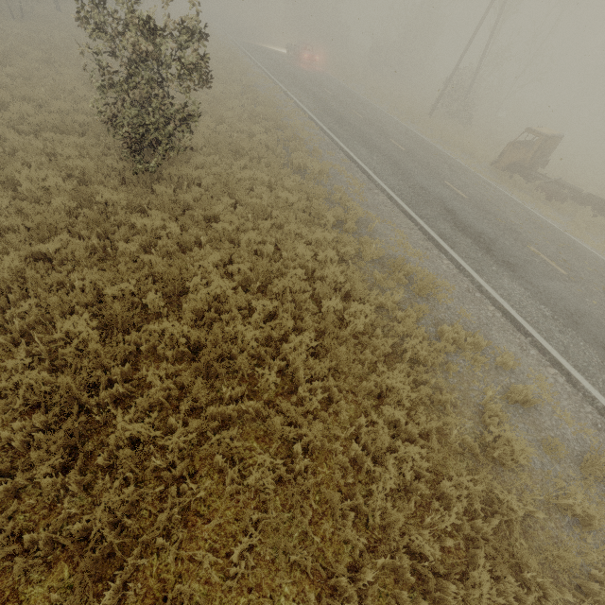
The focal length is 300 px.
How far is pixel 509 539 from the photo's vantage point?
460 cm

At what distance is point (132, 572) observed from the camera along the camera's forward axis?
3592 mm

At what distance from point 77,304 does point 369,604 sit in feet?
22.1

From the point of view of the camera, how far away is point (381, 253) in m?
8.59

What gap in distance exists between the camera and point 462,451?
526cm

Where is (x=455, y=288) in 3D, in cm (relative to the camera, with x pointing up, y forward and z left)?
(39, 855, -432)

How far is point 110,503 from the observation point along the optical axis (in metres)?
3.56

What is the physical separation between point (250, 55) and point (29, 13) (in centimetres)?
1549

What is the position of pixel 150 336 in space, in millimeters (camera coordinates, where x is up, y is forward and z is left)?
(-647, 5836, 2927)

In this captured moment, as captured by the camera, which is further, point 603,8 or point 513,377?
point 603,8

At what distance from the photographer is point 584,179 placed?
1956 centimetres

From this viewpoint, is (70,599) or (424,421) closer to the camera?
(70,599)

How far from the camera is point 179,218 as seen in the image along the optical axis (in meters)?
7.98

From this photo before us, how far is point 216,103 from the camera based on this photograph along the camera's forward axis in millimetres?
15398

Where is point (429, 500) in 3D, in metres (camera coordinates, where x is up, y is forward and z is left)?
(-3.11, 4.76, -2.00)

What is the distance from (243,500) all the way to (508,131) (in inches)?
1345

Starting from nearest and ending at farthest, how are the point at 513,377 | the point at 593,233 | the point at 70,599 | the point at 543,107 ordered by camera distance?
the point at 70,599 → the point at 513,377 → the point at 593,233 → the point at 543,107

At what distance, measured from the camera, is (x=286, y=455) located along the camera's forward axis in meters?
4.84

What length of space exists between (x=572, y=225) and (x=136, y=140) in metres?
18.0

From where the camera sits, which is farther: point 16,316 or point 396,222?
point 396,222

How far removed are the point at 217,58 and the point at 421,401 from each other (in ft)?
86.6

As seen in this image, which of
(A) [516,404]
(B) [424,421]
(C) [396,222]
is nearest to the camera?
(B) [424,421]
